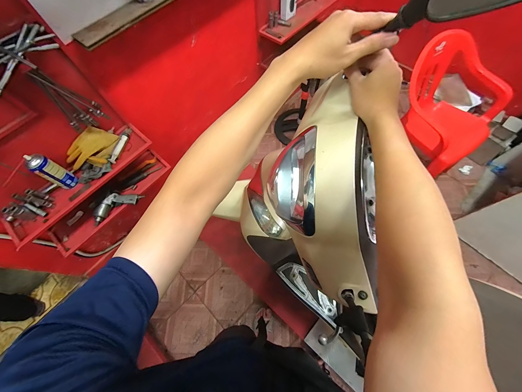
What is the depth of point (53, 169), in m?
0.815
